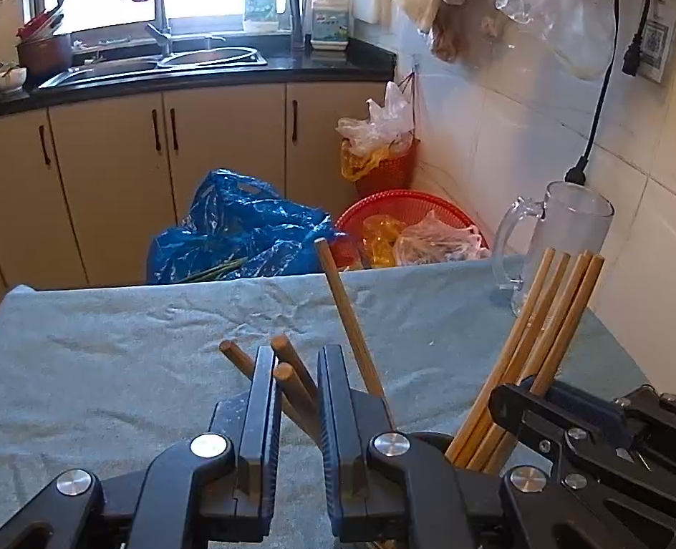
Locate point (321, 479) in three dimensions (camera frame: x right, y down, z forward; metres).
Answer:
(-0.010, 0.158, 0.312)

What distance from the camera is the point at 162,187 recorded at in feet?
4.286

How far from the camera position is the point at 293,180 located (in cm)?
142.3

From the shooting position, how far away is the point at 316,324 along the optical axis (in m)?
0.455

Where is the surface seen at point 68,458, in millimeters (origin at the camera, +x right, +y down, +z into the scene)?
(-214, 155, 286)

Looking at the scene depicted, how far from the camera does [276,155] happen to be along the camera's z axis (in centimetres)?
135.5

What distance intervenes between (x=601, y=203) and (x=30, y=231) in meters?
1.593

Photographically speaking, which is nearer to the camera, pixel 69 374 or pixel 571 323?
pixel 571 323

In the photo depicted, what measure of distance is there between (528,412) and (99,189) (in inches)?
55.46

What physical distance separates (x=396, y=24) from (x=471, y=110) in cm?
50.6

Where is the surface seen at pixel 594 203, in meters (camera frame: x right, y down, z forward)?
(0.284, -0.073, 0.423)

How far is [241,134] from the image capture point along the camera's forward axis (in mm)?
1284

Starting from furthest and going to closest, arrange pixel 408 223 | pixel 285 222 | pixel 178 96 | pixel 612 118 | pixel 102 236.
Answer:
pixel 102 236
pixel 178 96
pixel 408 223
pixel 285 222
pixel 612 118

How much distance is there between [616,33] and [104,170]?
4.467 feet

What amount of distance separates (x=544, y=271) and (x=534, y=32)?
0.487m

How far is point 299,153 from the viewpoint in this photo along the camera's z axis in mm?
1373

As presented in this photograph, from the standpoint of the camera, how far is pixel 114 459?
0.972 feet

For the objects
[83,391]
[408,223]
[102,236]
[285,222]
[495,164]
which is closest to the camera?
[83,391]

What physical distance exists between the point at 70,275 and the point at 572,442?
65.18 inches

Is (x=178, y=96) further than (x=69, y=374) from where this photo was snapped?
Yes

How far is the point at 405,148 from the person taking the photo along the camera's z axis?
1.172 metres

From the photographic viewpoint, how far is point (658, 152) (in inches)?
18.67
